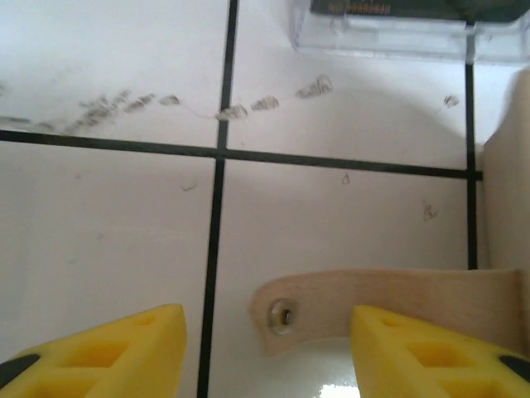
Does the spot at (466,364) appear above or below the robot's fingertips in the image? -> below
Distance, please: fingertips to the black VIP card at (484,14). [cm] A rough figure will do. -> approx. 15 centimetres
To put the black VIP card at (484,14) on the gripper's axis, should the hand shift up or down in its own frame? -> up
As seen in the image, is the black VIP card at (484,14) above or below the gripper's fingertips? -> above
